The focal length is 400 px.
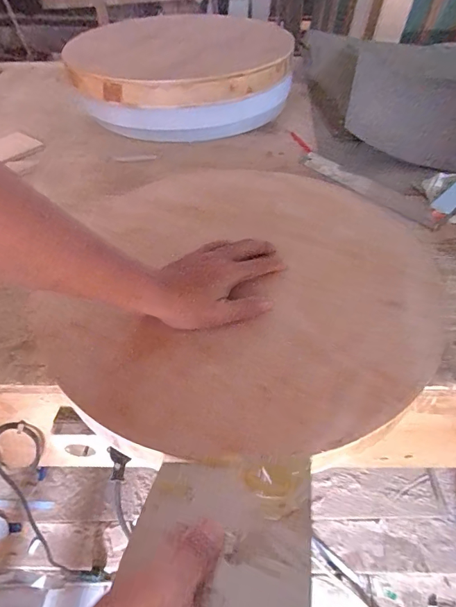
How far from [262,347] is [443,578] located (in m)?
0.943

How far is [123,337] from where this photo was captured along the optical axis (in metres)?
0.440

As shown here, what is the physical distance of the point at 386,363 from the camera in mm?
410

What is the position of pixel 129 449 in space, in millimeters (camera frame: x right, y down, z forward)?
(-92, 137, 377)

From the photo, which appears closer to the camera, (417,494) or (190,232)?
(190,232)

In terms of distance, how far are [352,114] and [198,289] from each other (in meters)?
1.230

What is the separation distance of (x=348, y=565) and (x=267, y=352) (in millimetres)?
850

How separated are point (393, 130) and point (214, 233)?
107.1 cm

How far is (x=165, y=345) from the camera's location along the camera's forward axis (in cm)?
43.1

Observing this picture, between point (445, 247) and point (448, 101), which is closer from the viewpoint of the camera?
point (445, 247)

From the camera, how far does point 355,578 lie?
971 mm

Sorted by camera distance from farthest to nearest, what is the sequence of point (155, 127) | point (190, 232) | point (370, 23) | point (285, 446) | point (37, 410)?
point (370, 23) > point (155, 127) > point (190, 232) > point (37, 410) > point (285, 446)

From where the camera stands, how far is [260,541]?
0.265 meters

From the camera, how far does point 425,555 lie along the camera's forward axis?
38.91 inches

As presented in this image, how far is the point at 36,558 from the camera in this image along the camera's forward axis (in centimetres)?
102.2

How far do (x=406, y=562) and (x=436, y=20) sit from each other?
1.876 m

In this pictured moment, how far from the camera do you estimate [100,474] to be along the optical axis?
114.6 centimetres

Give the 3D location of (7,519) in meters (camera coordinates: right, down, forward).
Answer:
(-0.588, 0.576, 1.072)

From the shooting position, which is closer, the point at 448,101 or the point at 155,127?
the point at 155,127

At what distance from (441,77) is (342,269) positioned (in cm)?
95.1

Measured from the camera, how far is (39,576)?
99.6 centimetres

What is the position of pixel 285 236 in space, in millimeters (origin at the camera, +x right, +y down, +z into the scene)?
(81, -94, 563)

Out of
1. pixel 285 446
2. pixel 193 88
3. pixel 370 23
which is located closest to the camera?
pixel 285 446
